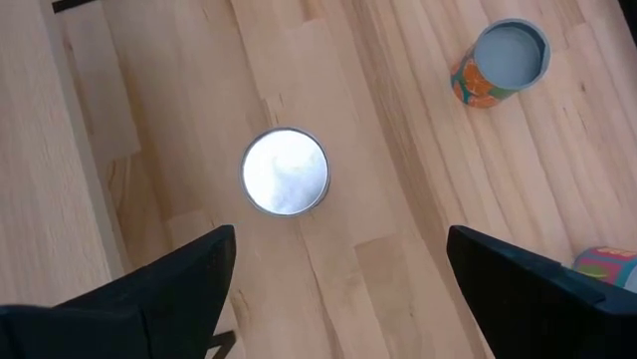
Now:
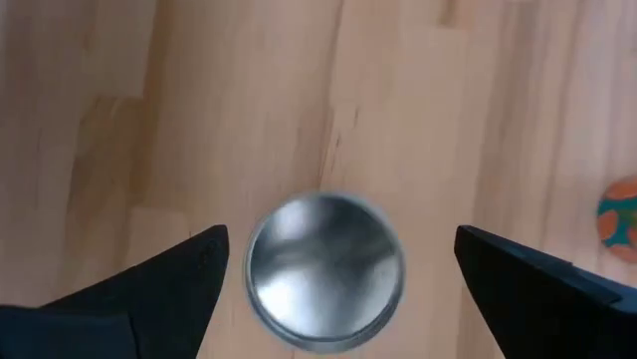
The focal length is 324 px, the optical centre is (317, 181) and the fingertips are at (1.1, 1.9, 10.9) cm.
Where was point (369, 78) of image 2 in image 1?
[278, 71]
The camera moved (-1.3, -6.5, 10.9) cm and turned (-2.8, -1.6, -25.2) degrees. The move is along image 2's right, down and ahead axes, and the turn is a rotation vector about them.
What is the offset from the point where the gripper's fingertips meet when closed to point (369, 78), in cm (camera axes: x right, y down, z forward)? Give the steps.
Match in image 1: (278, 71)
Lens distortion: small
With the camera's turn undone = (278, 71) rotated by (2.8, 1.6, 25.2) degrees = (341, 49)
Shift in y = 49 - 78 = -29 px
Pixels from centre = 49 - 181 = -132 px
Depth = (focal length × move down - pixels from centre × move ahead) / shift = (324 × (-6.5) - (-132) × 10.9) / (-29) = (-2106 - (-1438.8)) / (-29) = -667.2 / (-29) = 23.0 cm
Right of the camera = (x - centre x) × depth / focal length = (369 - 317) × 23.0 / 324 = 3.7 cm
Down from the camera = (y - centre y) × depth / focal length = (78 - 181) × 23.0 / 324 = -7.3 cm
From the fingertips = (right, down, depth) - fingertips = (3.7, -7.3, 23.0) - (1.1, 1.9, 10.9) = (2.6, -9.2, 12.1) cm
Is that point where the fingertips would close? no
